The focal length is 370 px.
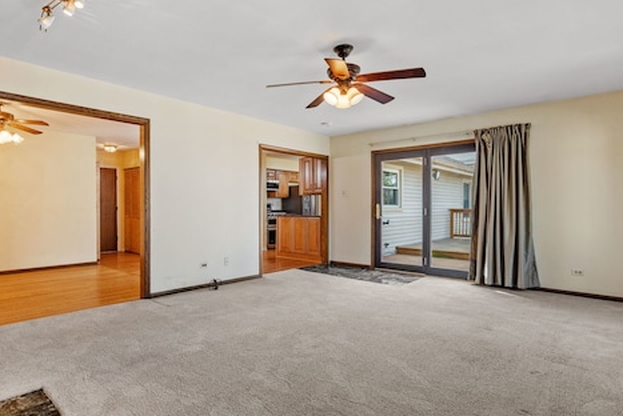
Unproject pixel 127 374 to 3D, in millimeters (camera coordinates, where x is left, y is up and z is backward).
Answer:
(1311, -1176, -2541)

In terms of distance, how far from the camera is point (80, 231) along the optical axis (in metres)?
7.14

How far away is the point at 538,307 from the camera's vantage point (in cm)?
458

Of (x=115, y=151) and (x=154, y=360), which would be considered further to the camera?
(x=115, y=151)

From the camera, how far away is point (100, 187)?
8.99 meters

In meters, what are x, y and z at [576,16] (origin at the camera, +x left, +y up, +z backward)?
(-2.02, 1.47, -3.00)

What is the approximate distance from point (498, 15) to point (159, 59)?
3002 mm

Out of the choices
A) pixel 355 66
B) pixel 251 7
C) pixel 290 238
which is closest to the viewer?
pixel 251 7

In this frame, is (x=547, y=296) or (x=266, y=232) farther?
(x=266, y=232)

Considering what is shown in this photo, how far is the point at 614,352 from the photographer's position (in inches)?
126

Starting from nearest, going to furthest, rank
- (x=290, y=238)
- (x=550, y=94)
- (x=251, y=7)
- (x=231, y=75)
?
(x=251, y=7), (x=231, y=75), (x=550, y=94), (x=290, y=238)

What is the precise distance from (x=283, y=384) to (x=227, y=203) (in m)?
3.61

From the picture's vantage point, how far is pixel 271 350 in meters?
3.06

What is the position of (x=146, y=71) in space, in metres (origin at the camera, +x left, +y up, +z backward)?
(1.81, 1.48, -3.90)

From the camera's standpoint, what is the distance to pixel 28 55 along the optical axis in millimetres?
3401

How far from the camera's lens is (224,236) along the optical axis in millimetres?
5612

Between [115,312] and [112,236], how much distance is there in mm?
6076

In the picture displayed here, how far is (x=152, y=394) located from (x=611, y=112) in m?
5.94

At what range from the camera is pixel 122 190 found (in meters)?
9.37

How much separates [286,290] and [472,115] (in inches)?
157

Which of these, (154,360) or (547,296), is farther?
(547,296)

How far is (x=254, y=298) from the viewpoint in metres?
4.76

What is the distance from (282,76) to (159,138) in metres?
1.89
